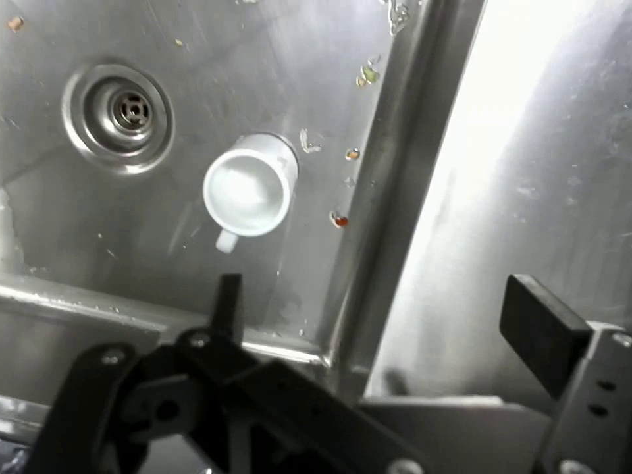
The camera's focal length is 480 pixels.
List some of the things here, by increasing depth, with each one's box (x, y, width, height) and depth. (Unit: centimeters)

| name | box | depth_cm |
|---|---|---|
| white mug | [203, 133, 95, 120] | 47.2 |
| metal sink drain | [62, 64, 111, 110] | 55.9 |

